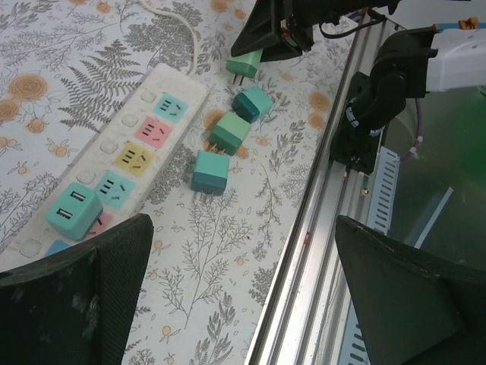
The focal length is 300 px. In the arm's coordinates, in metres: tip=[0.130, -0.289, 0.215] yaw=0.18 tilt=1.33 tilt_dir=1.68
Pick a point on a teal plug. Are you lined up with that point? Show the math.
Teal plug: pixel (78, 207)
Spot straight below the gripper: (197, 278)
Offset right in the picture ≈ -0.113 m
Offset up in the picture ≈ 0.043 m
Picture right, in the arm's axes = (cos(yaw), sin(yaw)) = (cos(0.18), sin(0.18)) = (0.984, 0.179)
Picture up, in the arm's axes = (-sin(yaw), cos(yaw)) = (-0.179, 0.984)
Move = offset right × picture right + offset up × picture up = -0.113 × (0.984, 0.179) + 0.043 × (-0.179, 0.984) = (-0.119, 0.022) m
Target = tip + move = (0.130, -0.289) + (-0.119, 0.022) = (0.011, -0.267) m
Distance to move = √((-0.119)² + 0.022²) = 0.121 m
Lined up (within 0.02 m)? 0.121 ≥ 0.02, so no
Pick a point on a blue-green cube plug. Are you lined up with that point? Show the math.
Blue-green cube plug: pixel (209, 175)
Spot straight below the gripper: (197, 278)
Offset right in the picture ≈ 0.004 m
Offset up in the picture ≈ 0.114 m
Picture right, in the arm's axes = (cos(yaw), sin(yaw)) = (cos(0.18), sin(0.18)) = (0.984, 0.179)
Picture up, in the arm's axes = (-sin(yaw), cos(yaw)) = (-0.179, 0.984)
Move = offset right × picture right + offset up × picture up = 0.004 × (0.984, 0.179) + 0.114 × (-0.179, 0.984) = (-0.016, 0.113) m
Target = tip + move = (0.130, -0.289) + (-0.016, 0.113) = (0.114, -0.176) m
Distance to move = √((-0.016)² + 0.113²) = 0.114 m
Lined up (within 0.02 m)? 0.114 ≥ 0.02, so no
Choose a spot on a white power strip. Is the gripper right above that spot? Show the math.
White power strip: pixel (120, 166)
Spot straight below the gripper: (197, 278)
Offset right in the picture ≈ -0.095 m
Offset up in the picture ≈ 0.109 m
Picture right, in the arm's axes = (cos(yaw), sin(yaw)) = (cos(0.18), sin(0.18)) = (0.984, 0.179)
Picture up, in the arm's axes = (-sin(yaw), cos(yaw)) = (-0.179, 0.984)
Move = offset right × picture right + offset up × picture up = -0.095 × (0.984, 0.179) + 0.109 × (-0.179, 0.984) = (-0.113, 0.090) m
Target = tip + move = (0.130, -0.289) + (-0.113, 0.090) = (0.017, -0.199) m
Distance to move = √((-0.113)² + 0.090²) = 0.144 m
Lined up (within 0.02 m)? 0.144 ≥ 0.02, so no
